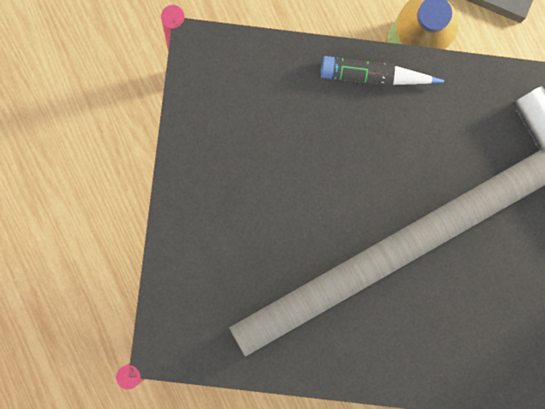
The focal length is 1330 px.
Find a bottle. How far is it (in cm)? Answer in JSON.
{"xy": [425, 24], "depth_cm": 117.9}
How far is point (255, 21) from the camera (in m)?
1.315
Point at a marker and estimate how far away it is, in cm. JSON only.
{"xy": [371, 72], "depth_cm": 103.2}
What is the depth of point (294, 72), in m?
1.046
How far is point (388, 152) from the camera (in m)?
1.044
